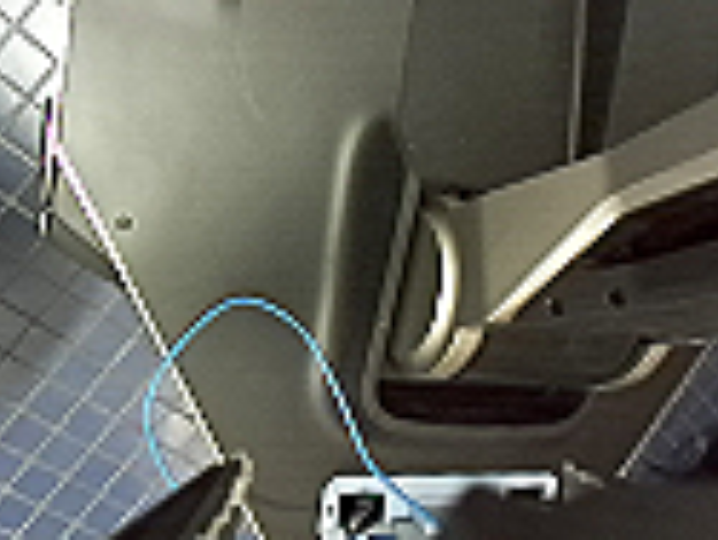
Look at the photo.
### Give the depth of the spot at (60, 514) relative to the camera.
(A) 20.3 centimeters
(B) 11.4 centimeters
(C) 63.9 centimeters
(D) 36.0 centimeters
C

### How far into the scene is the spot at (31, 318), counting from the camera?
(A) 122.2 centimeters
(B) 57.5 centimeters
B

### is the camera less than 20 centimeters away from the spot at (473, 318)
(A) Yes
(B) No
B

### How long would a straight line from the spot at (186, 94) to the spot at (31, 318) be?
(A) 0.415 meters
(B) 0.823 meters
A

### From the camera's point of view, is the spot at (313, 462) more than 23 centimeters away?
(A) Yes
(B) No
A

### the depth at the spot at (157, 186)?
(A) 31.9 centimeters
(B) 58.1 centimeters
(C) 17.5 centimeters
A

